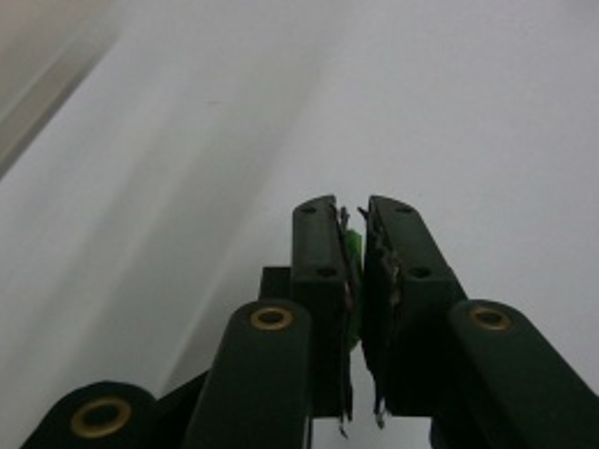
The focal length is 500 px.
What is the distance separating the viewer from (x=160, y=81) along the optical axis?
15.7cm

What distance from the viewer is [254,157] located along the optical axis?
0.483 ft

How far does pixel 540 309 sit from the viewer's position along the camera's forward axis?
0.442 ft

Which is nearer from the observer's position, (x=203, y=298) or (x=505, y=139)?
(x=203, y=298)

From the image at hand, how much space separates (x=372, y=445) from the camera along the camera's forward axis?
4.52 inches

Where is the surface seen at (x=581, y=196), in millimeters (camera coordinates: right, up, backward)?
(88, 9, -154)

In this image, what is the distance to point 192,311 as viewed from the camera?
12.5cm

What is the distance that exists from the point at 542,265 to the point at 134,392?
12.0 centimetres

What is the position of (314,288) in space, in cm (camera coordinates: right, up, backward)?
(0.2, -1.0, -8.0)

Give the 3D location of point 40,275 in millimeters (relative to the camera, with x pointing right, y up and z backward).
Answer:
(-65, -13, -125)

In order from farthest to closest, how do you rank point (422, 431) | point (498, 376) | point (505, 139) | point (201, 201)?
point (505, 139) > point (201, 201) > point (422, 431) > point (498, 376)

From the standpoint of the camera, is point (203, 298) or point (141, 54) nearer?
point (203, 298)

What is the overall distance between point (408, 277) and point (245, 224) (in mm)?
68

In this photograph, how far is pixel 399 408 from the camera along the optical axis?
81mm

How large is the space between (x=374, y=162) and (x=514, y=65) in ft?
0.231

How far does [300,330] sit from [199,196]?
0.078 meters

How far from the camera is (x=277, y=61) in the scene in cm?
16.6

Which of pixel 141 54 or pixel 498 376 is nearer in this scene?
pixel 498 376

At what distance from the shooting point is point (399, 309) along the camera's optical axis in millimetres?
78

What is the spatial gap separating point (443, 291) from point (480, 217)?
0.076m

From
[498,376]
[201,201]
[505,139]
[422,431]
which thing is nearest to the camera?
[498,376]

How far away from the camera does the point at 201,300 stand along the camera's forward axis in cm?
12.6

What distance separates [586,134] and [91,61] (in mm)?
163
